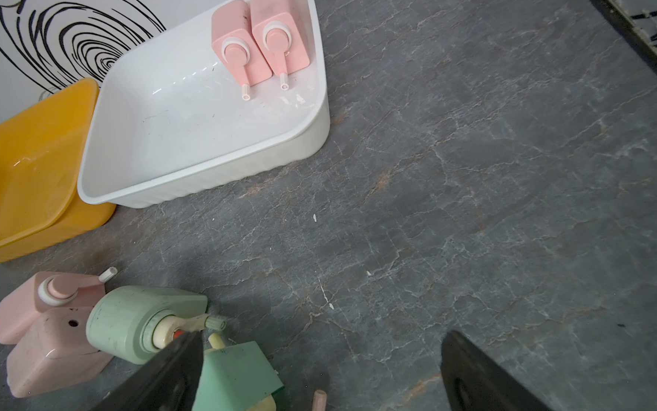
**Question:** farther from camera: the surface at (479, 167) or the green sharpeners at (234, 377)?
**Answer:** surface at (479, 167)

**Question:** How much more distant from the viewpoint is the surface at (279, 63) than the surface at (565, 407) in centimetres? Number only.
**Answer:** 14

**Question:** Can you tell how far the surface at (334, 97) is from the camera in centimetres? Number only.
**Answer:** 33

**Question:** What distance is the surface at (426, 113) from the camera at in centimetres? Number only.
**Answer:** 28

